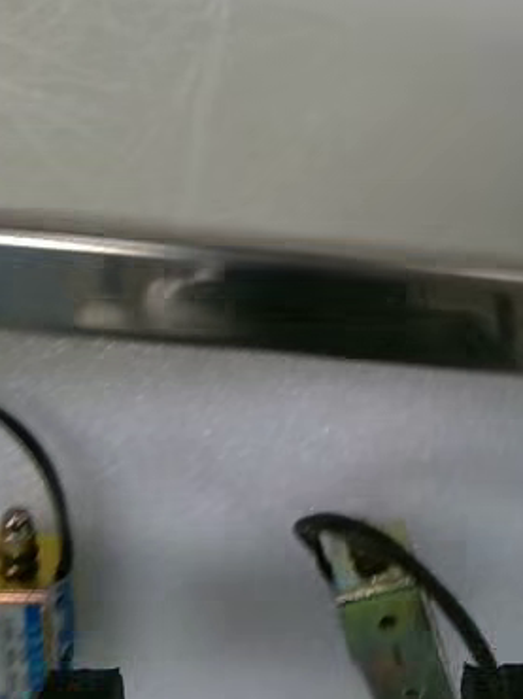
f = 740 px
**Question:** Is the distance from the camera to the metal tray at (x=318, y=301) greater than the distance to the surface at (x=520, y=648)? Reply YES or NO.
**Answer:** NO

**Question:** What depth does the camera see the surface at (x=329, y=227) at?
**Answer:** 11.4 cm

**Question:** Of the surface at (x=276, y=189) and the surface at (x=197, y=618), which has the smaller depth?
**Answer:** The surface at (x=276, y=189)

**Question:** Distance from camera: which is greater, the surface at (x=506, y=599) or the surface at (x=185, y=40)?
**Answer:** The surface at (x=506, y=599)

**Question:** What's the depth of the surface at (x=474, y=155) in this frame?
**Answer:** 11.1 cm

